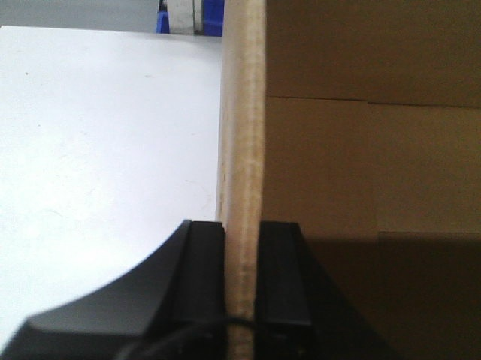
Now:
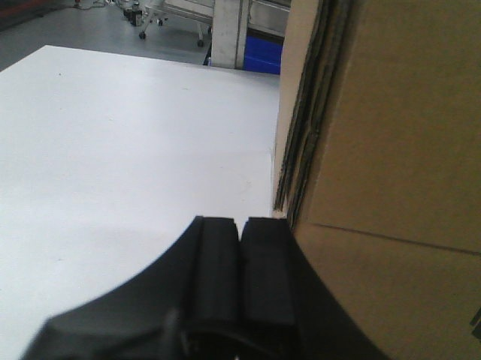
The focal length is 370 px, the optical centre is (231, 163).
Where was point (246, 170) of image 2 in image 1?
[209, 184]
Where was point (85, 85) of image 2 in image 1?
[50, 86]
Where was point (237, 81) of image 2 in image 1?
[197, 57]
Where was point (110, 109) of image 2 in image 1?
[81, 118]
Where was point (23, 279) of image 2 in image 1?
hidden
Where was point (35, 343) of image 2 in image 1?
on the gripper
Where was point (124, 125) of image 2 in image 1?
[98, 140]
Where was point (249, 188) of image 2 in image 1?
[212, 205]
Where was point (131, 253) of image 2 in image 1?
hidden
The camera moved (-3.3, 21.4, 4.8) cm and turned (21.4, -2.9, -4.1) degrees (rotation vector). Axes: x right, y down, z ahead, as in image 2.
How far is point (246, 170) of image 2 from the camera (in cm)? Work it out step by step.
Match in image 1: (209, 184)
Lens distortion: small
With the camera's turn undone = (209, 184) rotated by (-21.4, 2.9, 4.1) degrees = (220, 331)
Shift in y = 331 − 170 = 161 px
Pixels from centre = 331 − 163 = 168 px
Depth = (focal length × move down − pixels from centre × move ahead) / shift = (370 × 21.4 − 168 × 4.8) / 161 = (7918 − 806.4) / 161 = 7111.6 / 161 = 44.2 cm
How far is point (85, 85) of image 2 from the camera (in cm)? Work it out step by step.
Match in image 1: (50, 86)
Lens distortion: small
With the camera's turn undone = (50, 86) rotated by (-21.4, 2.9, 4.1) degrees = (76, 214)
Shift in y = 214 − 85 = 129 px
Pixels from centre = 214 − 163 = 51 px
Depth = (focal length × move down − pixels from centre × move ahead) / shift = (370 × 21.4 − 51 × 4.8) / 129 = (7918 − 244.8) / 129 = 7673.2 / 129 = 59.5 cm
